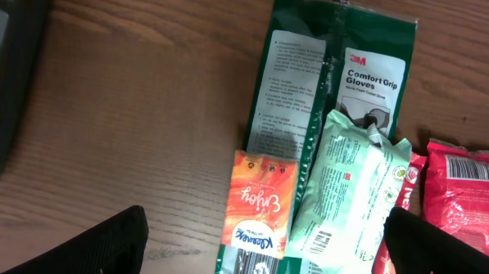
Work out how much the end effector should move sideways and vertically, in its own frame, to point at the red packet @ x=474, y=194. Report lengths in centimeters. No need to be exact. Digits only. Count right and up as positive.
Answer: (+17, -7)
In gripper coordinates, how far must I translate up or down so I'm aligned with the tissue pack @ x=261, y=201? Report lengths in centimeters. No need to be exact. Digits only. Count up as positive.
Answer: -7
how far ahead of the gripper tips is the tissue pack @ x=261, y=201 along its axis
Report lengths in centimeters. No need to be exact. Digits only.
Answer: 9
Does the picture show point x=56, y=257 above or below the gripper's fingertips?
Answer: Below.
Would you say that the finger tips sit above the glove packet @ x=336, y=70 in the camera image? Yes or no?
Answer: No.
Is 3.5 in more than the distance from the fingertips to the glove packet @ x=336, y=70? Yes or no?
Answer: No.
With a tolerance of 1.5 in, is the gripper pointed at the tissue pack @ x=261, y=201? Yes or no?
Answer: No.
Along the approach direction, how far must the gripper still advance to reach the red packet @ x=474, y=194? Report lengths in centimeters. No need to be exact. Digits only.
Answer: 10
